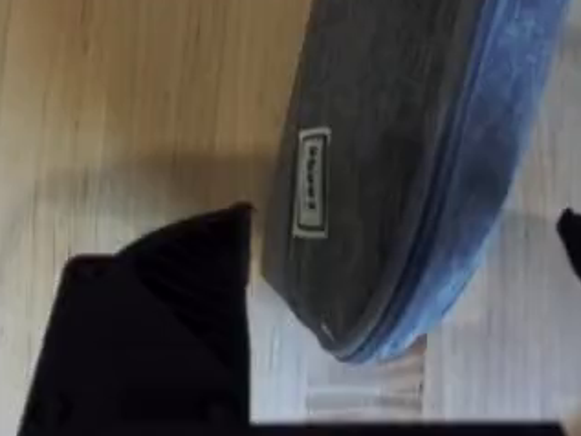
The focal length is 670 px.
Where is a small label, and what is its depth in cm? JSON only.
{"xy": [308, 229], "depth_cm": 23.7}
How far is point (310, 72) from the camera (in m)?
0.25
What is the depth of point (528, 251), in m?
0.27
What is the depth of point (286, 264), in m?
0.25
